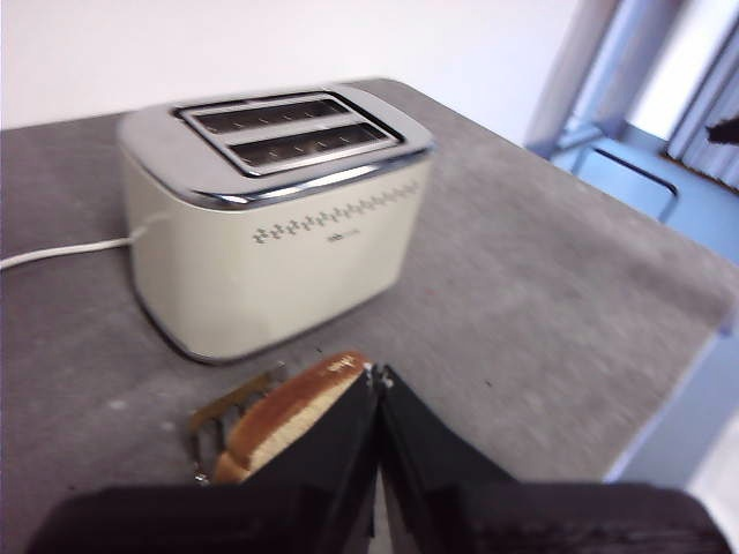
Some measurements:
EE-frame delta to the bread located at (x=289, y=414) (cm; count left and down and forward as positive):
(4.7, 9.3, 11.9)
